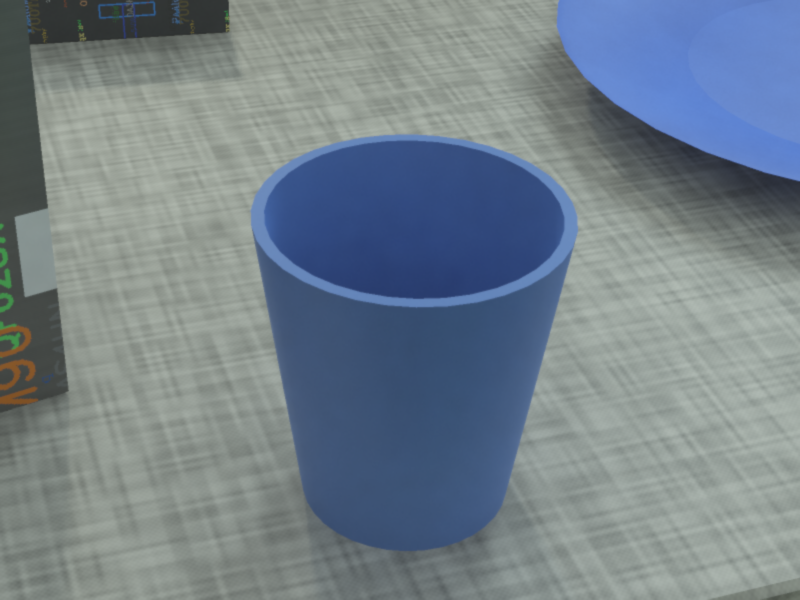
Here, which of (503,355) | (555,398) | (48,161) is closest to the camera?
(503,355)

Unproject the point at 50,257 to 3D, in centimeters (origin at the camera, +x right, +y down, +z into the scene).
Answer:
(-8.8, -1.1, 40.8)

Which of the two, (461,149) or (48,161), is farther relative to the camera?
(48,161)

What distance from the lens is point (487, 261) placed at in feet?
1.305

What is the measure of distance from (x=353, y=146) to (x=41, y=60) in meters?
0.244

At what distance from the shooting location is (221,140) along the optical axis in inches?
21.61

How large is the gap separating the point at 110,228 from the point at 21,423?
0.096 meters

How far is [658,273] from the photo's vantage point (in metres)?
0.489

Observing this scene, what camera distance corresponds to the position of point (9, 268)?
0.403 metres

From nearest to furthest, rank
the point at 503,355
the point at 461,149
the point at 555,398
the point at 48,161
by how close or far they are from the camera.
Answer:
the point at 503,355 → the point at 461,149 → the point at 555,398 → the point at 48,161

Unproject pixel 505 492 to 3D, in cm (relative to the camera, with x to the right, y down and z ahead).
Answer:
(2.6, 4.7, 39.8)

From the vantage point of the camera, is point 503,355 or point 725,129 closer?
point 503,355

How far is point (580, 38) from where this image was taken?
0.582 meters

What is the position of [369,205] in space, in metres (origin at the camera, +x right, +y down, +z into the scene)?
(-0.007, -0.023, 0.396)

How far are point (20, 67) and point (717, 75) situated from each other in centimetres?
29.6

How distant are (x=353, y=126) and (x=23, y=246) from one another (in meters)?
0.181

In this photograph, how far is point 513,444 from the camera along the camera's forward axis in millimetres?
382

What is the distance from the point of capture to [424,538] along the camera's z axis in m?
0.384

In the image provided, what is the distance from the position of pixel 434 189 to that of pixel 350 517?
0.082 metres

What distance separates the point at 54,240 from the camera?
49.5 cm

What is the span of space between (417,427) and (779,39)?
321 millimetres

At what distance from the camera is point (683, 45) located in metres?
0.608
